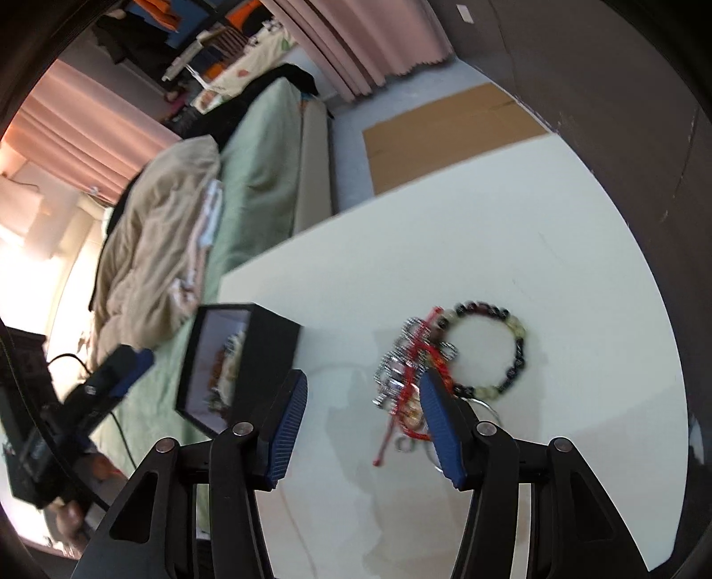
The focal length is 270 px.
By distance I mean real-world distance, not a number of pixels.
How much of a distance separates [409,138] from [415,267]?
98.1cm

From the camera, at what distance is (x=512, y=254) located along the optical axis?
0.546 feet

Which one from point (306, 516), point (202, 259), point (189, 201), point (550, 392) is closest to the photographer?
point (550, 392)

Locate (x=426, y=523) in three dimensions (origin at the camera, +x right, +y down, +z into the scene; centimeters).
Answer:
(4.3, 14.1, 13.3)

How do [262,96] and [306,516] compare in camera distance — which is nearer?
[306,516]

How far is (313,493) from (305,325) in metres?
0.147

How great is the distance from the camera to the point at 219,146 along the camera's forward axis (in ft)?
2.375

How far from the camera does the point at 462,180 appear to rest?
20.8 cm

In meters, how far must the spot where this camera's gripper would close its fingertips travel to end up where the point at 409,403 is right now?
0.059

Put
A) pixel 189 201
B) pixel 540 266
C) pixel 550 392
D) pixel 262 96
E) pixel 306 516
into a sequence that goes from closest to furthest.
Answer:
1. pixel 550 392
2. pixel 540 266
3. pixel 306 516
4. pixel 189 201
5. pixel 262 96

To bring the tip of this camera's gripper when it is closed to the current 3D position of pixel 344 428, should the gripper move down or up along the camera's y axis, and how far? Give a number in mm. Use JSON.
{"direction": "down", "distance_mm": 54}

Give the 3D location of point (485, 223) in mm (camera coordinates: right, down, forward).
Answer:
(95, -63, 185)

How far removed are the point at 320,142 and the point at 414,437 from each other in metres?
1.097

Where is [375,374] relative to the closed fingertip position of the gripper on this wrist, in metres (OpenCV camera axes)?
(0.010, 0.013, 0.064)

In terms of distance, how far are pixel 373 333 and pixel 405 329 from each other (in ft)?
0.085

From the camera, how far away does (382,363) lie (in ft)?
0.635

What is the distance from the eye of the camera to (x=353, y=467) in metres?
0.174

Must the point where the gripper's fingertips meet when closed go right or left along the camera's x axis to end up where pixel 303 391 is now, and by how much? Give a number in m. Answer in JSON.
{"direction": "left", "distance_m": 0.025}

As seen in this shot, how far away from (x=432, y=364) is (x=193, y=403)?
0.237 m

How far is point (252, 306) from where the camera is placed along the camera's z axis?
0.655 feet

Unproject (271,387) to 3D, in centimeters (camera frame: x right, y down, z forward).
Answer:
(-7.3, 6.7, 21.1)

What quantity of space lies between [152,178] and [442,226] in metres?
0.714

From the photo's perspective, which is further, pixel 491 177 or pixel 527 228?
pixel 491 177

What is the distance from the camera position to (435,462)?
14.9 centimetres

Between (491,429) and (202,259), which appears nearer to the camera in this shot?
(491,429)

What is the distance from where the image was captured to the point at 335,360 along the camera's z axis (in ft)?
0.707

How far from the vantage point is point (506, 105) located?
741 mm
